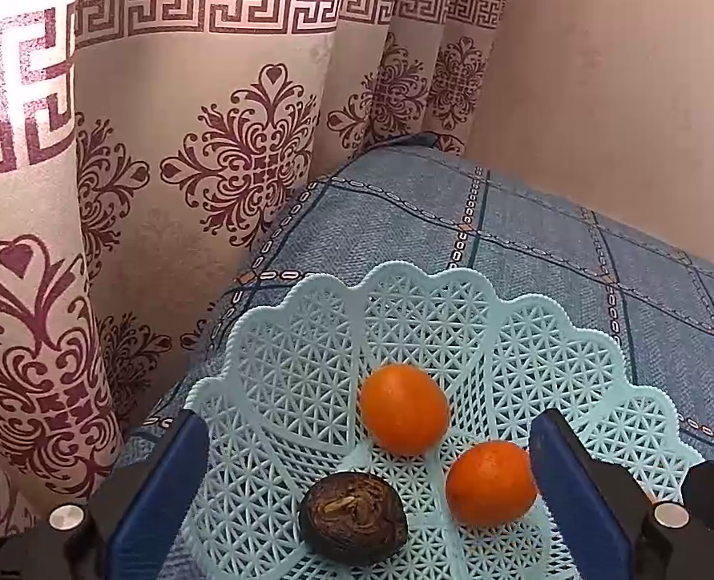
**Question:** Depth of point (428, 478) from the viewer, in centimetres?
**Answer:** 20.8 cm

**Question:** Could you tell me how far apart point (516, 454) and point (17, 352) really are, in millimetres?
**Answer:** 187 mm

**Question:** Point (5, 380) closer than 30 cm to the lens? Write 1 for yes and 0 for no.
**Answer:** 1

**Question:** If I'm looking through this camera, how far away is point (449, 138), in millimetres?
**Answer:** 734 mm

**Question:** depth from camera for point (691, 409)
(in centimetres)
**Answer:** 27.3 cm

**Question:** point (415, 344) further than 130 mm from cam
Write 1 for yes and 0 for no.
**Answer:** 1

